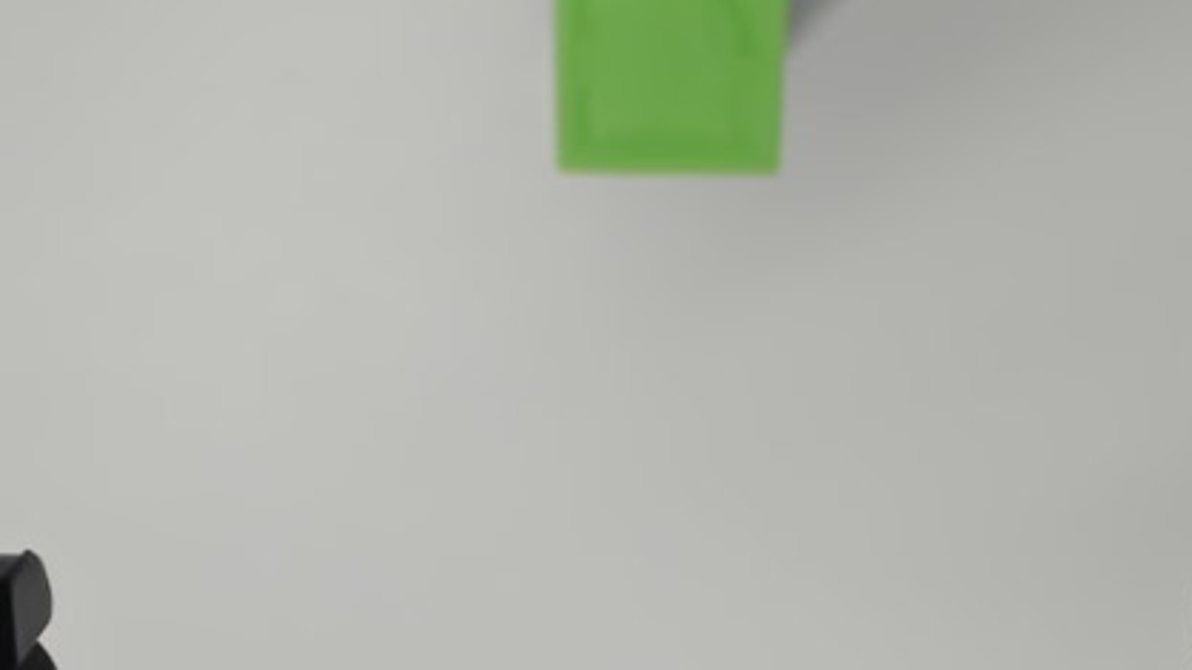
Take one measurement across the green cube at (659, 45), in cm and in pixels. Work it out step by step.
Physical size ≈ 5.3 cm
Opposite edges: (557, 45), (785, 45)
Apparent size = 785 - 557 = 228 px
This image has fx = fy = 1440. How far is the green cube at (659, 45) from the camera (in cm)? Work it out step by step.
Distance from the camera = focal length · physical size / apparent size = 1440 · 5.3 / 228 = 33.5 cm
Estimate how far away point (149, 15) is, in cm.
44.1
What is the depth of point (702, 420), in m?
0.48
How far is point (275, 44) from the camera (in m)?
0.44
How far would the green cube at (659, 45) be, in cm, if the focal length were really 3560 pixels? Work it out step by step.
Distance from the camera = focal length · physical size / apparent size = 3560 · 5.3 / 228 = 82.8 cm
